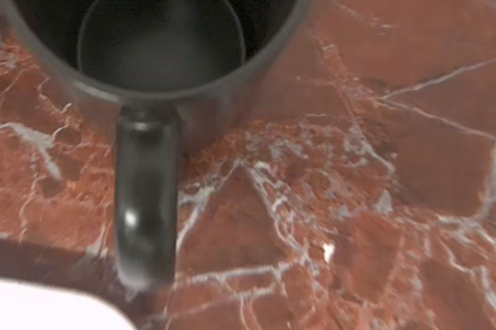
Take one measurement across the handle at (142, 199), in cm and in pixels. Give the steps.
True size ≈ 1.5 cm
Edge pixels: (115, 199), (176, 201)
Size in the image = sqrt((176 - 115)^2 + (201 - 199)^2) = 61 px
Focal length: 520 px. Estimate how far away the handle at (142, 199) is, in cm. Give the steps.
Depth = focal length * true size / size in the image = 520 * 1.5 / 61 = 12.8 cm
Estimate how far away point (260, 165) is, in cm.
21.2
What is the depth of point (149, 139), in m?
0.131
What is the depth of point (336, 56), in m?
0.219
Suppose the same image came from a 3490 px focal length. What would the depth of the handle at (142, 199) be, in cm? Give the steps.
Depth = focal length * true size / size in the image = 3490 * 1.5 / 61 = 85.8 cm
